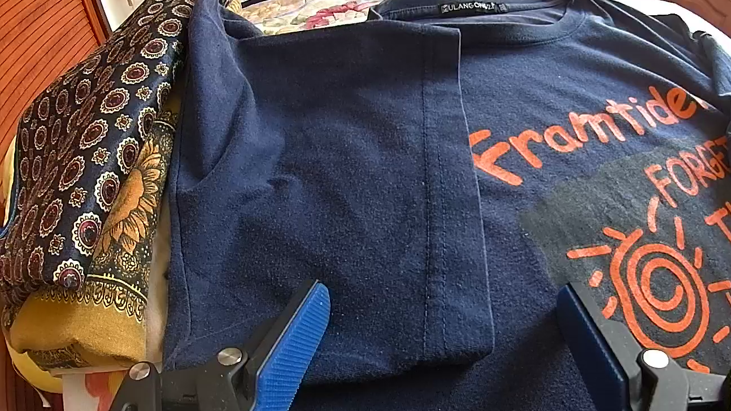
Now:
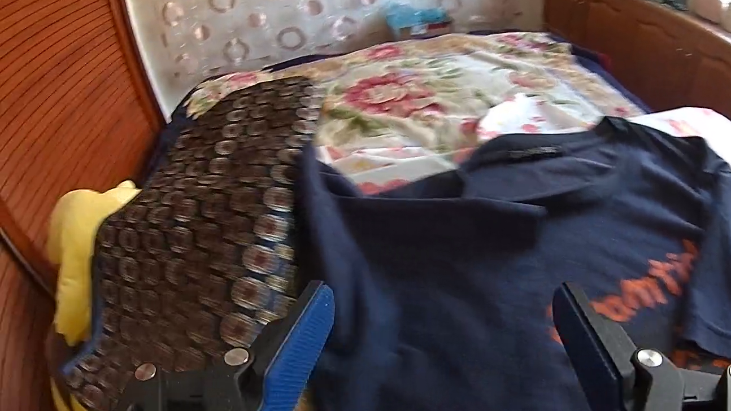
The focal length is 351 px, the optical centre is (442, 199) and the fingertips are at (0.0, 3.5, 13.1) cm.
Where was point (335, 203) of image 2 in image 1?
[232, 42]
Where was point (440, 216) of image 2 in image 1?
[344, 43]
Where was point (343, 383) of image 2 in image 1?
[197, 208]
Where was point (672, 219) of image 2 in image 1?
[634, 68]
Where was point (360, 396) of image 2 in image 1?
[215, 227]
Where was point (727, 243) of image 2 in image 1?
[704, 96]
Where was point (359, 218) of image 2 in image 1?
[256, 57]
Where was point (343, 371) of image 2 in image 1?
[199, 195]
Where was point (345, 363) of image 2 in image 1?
[203, 185]
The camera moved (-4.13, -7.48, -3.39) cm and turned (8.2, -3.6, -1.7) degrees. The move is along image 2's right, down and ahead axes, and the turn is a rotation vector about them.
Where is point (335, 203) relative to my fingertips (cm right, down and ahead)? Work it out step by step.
Same point in image 1: (232, 42)
Lens distortion: too large to triangulate
Depth ≈ 22.1 cm
Right of the camera ≈ -7.0 cm
Down from the camera ≈ 0.2 cm
From the fingertips = (right, down, depth) − fingertips = (-7.0, 0.2, 22.1) − (0.0, 3.5, 13.1) = (-7.0, -3.3, 9.0) cm
Between the fingers? no
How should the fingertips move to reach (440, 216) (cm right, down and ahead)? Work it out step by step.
Same point in image 1: (344, 43)
Lens distortion: too large to triangulate
Depth ≈ 22.7 cm
Right of the camera = (x − centre x) × depth / focal length = (440 − 442) × 22.7 / 351 = -0.1 cm
Down from the camera = (y − centre y) × depth / focal length = (216 − 199) × 22.7 / 351 = 1.1 cm
From the fingertips = (right, down, depth) − fingertips = (-0.1, 1.1, 22.7) − (0.0, 3.5, 13.1) = (-0.1, -2.4, 9.6) cm
Between the fingers? no
